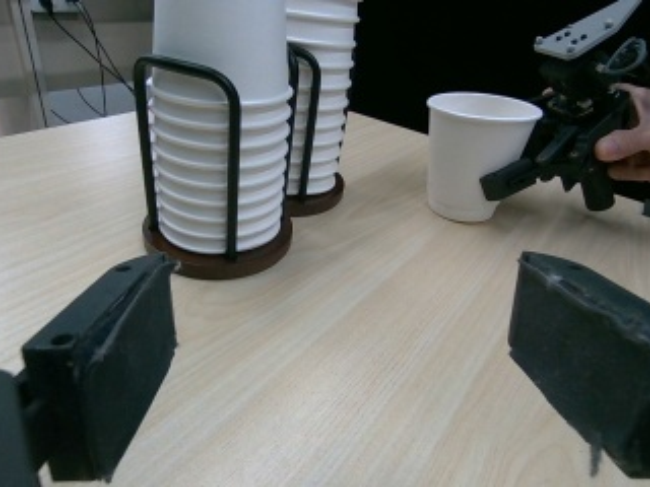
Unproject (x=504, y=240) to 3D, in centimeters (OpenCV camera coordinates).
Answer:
(15.0, -0.3, 37.3)

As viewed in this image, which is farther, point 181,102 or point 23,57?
point 23,57

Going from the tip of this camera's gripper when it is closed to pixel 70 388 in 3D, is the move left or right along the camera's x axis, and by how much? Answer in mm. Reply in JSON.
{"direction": "left", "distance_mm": 42}

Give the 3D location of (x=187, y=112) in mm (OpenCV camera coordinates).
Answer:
(-75, -72, 238)

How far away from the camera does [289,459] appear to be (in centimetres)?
18.8

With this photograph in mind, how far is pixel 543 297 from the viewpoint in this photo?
8.7 cm

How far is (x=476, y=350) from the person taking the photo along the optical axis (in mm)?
260

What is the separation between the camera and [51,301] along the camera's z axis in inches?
9.74

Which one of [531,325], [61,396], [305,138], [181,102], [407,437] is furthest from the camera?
[305,138]

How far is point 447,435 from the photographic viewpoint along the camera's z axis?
0.685 ft

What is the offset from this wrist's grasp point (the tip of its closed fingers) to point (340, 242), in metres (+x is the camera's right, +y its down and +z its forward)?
(0.006, -0.008, 0.227)

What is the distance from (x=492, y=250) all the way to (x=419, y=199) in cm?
9.0

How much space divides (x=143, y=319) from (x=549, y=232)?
0.39 m

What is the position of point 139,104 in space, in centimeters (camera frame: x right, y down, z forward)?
(-10.9, -8.1, 25.3)

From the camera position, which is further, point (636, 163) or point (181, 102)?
point (636, 163)

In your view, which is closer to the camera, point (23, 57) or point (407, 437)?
point (407, 437)

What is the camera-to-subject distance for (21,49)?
140.3 centimetres

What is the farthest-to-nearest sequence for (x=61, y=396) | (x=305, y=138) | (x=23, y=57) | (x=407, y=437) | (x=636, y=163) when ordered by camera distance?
(x=23, y=57)
(x=636, y=163)
(x=305, y=138)
(x=407, y=437)
(x=61, y=396)

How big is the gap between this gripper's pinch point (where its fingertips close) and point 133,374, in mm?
56

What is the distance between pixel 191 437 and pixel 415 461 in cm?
9.9

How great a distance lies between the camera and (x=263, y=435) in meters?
0.20

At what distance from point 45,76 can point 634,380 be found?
1.84 meters

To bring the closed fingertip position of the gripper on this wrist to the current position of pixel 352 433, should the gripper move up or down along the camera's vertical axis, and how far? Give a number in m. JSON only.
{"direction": "down", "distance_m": 0.080}

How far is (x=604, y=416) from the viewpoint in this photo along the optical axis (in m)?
0.07

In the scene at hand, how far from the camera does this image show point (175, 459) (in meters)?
0.18

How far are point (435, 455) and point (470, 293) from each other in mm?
133

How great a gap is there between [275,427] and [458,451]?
0.08 m
